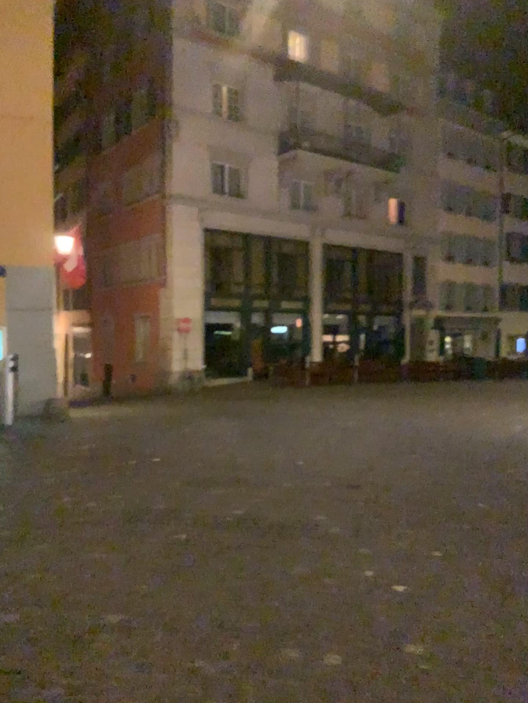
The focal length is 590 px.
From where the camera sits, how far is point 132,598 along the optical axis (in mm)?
3475

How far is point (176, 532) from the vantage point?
14.9 feet

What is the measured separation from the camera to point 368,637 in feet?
10.1

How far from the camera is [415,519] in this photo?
4824 mm

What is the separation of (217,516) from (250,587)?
1.32m

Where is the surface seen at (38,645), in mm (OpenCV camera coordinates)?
(-1129, 1520, 2980)

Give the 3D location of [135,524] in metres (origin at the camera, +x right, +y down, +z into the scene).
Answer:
(-1.02, 1.44, 4.72)

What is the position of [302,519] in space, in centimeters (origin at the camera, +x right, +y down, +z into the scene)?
(32, 143, 483)

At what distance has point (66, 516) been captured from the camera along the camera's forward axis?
491 centimetres

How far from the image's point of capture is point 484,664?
2863 millimetres

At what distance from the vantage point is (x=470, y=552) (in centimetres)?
420

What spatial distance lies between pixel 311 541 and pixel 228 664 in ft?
5.44

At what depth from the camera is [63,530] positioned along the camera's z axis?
15.1ft

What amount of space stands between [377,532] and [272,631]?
1.66 m

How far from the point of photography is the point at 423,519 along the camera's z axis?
4.82 m
